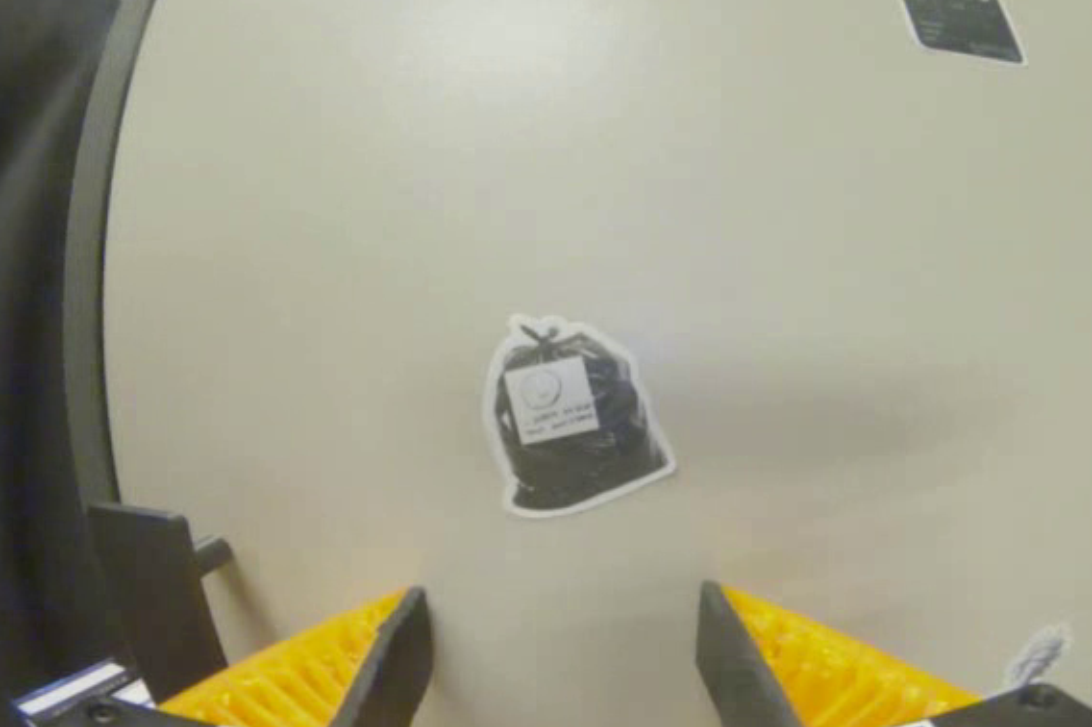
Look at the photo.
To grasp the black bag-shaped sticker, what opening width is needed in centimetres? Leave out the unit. 4
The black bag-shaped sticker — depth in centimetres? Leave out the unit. 14
